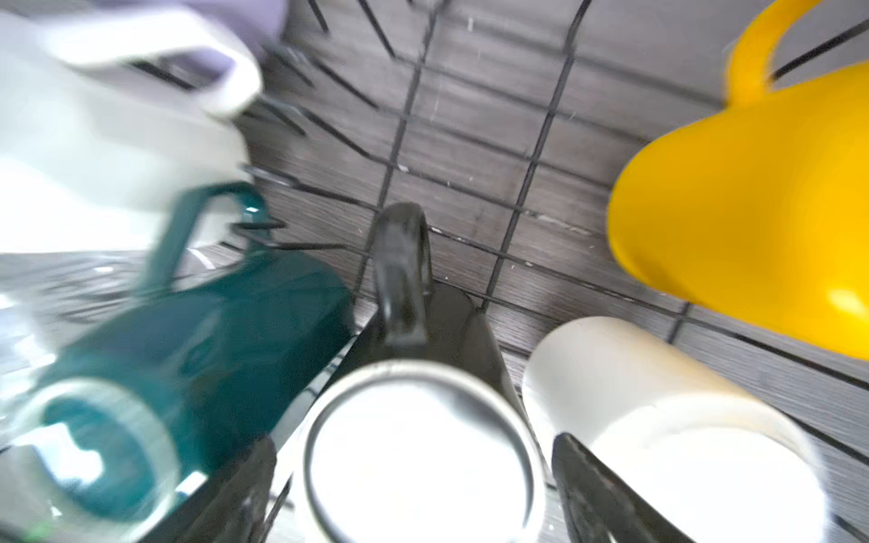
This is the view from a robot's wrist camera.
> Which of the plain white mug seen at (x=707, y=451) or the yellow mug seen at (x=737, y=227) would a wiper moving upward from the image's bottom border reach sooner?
the plain white mug
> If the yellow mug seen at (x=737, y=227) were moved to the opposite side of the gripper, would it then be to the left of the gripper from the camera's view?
yes
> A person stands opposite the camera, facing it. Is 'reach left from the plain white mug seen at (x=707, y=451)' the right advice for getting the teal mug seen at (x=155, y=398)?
no
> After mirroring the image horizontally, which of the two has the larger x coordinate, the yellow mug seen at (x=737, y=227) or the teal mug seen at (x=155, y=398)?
the teal mug
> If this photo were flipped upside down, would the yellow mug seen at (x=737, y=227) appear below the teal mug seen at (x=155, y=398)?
yes
